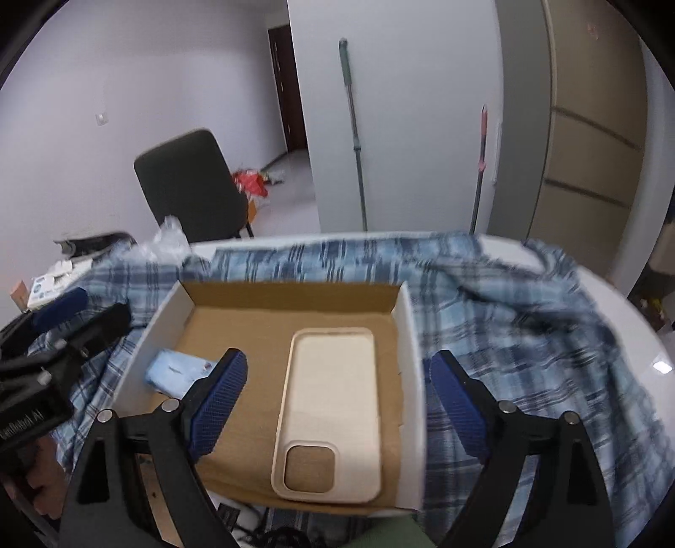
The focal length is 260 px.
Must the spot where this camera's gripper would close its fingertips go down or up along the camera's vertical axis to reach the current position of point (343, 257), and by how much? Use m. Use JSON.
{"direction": "up", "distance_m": 0.066}

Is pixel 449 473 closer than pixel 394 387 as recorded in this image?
Yes

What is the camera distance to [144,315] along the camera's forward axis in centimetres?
24.8

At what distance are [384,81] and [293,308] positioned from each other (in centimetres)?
112.6

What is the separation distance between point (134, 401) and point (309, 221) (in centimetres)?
193.2

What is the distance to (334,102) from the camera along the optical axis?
3.239 feet

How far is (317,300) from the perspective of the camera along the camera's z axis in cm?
24.8

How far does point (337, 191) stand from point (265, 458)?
129.0 centimetres

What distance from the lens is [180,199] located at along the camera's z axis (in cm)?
83.9

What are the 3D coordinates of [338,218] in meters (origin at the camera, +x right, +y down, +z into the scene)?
(0.011, -0.350, 1.402)

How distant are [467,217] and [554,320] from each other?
120.9cm

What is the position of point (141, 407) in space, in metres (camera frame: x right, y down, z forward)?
(-0.183, 0.119, 0.171)

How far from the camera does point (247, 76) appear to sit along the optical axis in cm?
233.0

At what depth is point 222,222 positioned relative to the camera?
1.027 meters

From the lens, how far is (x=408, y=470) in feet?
0.400

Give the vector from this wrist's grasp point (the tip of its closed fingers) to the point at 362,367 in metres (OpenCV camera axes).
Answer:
(0.021, 0.035, 0.077)

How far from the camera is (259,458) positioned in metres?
0.154

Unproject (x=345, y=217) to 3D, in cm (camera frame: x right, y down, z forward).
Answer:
(4.8, -35.2, 138.9)

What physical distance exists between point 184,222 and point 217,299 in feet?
2.747

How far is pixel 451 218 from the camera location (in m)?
1.247

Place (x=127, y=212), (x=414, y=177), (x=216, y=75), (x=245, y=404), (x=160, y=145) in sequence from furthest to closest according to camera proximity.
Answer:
(x=216, y=75) → (x=127, y=212) → (x=414, y=177) → (x=160, y=145) → (x=245, y=404)

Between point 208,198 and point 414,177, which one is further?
point 414,177

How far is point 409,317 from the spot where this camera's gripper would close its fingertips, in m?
0.085

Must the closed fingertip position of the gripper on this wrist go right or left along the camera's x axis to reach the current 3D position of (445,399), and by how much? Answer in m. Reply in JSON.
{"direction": "right", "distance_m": 0.042}

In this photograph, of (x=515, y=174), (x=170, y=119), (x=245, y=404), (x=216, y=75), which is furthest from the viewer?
(x=216, y=75)

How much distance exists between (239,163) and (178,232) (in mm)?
2681

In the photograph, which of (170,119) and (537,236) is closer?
(537,236)
